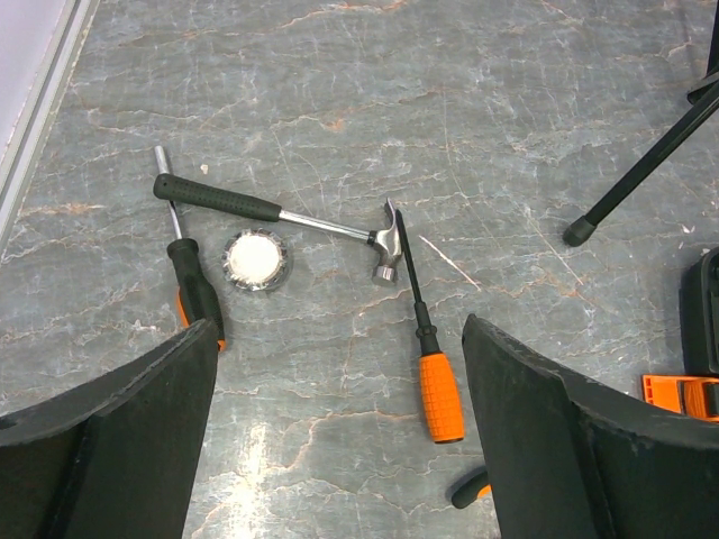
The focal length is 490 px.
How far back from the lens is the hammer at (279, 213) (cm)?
40.1 cm
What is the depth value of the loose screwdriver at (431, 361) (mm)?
363 mm
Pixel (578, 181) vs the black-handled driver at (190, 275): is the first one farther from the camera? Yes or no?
Yes
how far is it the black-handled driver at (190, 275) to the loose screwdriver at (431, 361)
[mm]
195 mm
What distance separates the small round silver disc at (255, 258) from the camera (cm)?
38.6 cm
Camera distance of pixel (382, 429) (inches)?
14.4 in
